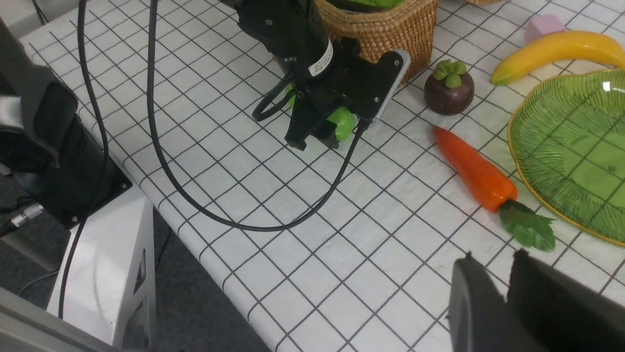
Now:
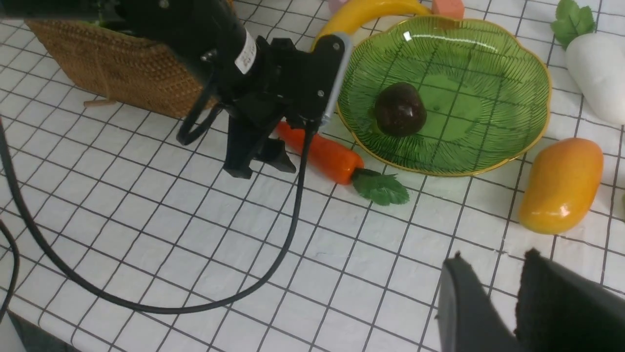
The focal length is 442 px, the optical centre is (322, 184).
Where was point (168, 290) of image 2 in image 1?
[293, 243]
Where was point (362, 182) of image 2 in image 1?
[512, 215]
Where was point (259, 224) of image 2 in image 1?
[392, 217]
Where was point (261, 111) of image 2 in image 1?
moved
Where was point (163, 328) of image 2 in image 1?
[280, 274]
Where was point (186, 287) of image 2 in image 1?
[309, 248]
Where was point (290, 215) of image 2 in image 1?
[424, 220]
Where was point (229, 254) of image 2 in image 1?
[356, 233]
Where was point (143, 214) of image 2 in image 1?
[291, 170]
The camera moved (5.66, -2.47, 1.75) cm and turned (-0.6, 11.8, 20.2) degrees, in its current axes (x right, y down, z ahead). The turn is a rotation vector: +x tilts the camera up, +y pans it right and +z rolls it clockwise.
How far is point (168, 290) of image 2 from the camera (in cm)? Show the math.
Match in image 1: (293, 243)
Lens distortion: small
Corrected for the turn = (293, 243) rotated by (0.6, -11.8, -20.2) degrees = (223, 263)
Parallax in x = 223 - 168 = 55 px
Pixels from centre = 223 - 322 = -99 px
Depth = (focal length · move right - pixels from centre · move ahead) / parallax = (442 · 5.66 - (-99) · 1.75) / 55 = (2501.72 - (-173.25)) / 55 = 2674.97 / 55 = 48.6 cm
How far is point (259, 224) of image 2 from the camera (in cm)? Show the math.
Match in image 1: (392, 217)
Lens distortion: small
Corrected for the turn = (392, 217) rotated by (0.6, -11.8, -20.2) degrees = (308, 202)
Parallax in x = 308 - 259 = 49 px
Pixels from centre = 308 - 322 = -14 px
Depth = (focal length · move right - pixels from centre · move ahead) / parallax = (442 · 5.66 - (-14) · 1.75) / 49 = (2501.72 - (-24.5)) / 49 = 2526.22 / 49 = 51.6 cm
